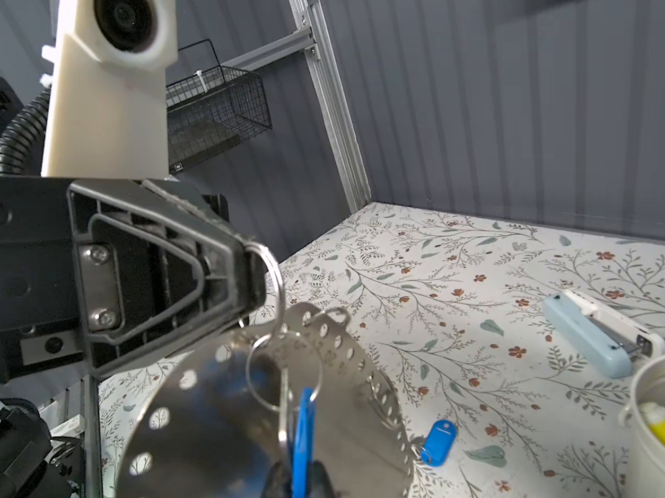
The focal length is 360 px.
Q: If you tore the picture into two strips with a vertical tear separating the blue tag at (443, 432) from the stapler, which strip would the blue tag at (443, 432) be on, the right or left strip?
A: left
Q: In the camera image, does the stapler fail to be on the gripper's left?
A: yes
Q: For someone standing behind the camera and looking the same way, is the blue tag at (443, 432) to their left or right?
A: right
